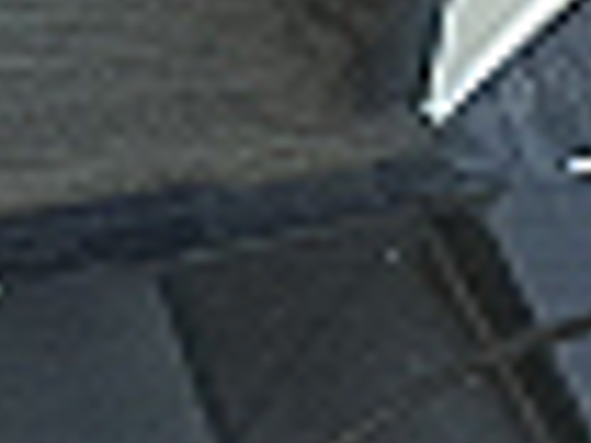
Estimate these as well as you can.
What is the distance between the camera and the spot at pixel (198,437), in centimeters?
Close to 46.9 centimeters.
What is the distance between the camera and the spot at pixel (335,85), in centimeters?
Close to 91.1 centimeters.
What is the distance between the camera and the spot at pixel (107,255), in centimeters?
Close to 77.9 centimeters.
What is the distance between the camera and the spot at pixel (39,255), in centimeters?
Close to 76.0 centimeters.
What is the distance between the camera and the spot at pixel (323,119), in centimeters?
Close to 89.3 centimeters.
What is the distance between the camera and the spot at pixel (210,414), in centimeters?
Close to 51.7 centimeters.
